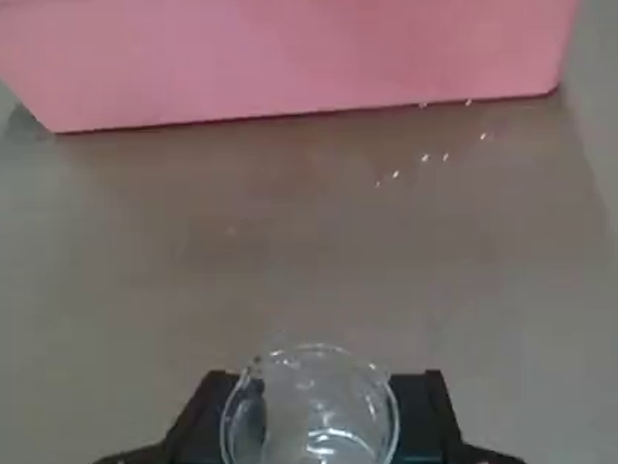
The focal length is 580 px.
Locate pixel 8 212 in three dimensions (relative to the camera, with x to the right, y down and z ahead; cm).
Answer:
(-16.0, -1.1, 32.3)

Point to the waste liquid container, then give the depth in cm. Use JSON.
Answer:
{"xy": [299, 33], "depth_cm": 27.9}

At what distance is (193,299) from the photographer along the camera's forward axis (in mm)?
262

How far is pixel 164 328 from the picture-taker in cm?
25.4

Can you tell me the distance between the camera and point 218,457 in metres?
0.112

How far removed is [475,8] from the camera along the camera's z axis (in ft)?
0.846

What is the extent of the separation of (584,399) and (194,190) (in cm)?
20.7

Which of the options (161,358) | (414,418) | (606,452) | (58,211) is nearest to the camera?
(414,418)

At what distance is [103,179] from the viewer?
12.80 inches

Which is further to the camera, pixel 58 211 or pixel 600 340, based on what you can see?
pixel 58 211

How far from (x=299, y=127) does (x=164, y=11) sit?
0.091 m

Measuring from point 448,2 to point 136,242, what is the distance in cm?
18.7

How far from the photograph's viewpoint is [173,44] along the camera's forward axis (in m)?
0.291

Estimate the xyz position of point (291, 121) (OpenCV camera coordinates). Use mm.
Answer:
(-9, -62, 326)

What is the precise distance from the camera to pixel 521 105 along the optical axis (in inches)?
11.81

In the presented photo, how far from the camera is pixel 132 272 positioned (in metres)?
0.278

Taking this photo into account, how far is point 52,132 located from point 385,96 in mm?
200

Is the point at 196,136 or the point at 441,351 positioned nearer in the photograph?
the point at 441,351
